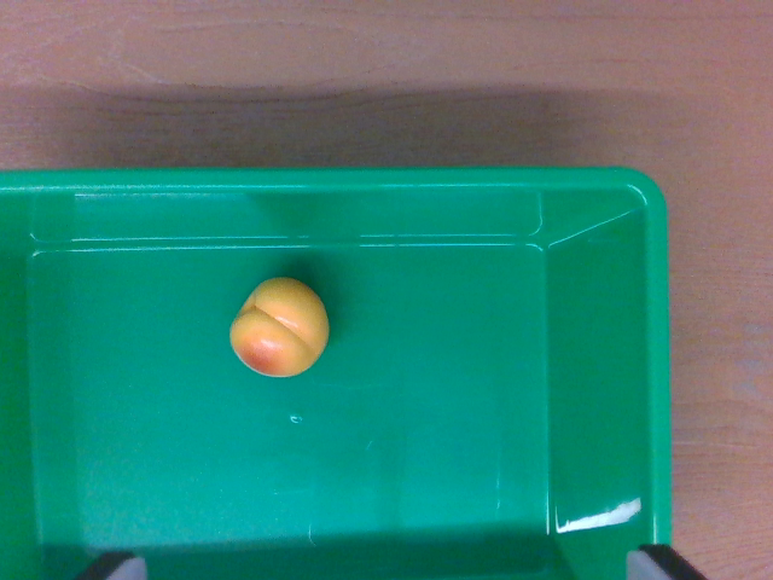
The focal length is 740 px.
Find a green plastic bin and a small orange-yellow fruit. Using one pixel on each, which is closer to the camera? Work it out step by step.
Green plastic bin: at (474, 431), depth ≈ 50.4 cm
Small orange-yellow fruit: at (280, 329), depth ≈ 44.6 cm
Compare the depths: 44.6 < 50.4
Closer to the camera: small orange-yellow fruit
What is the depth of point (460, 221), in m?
0.471
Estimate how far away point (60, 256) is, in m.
0.488
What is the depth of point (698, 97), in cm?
51.0
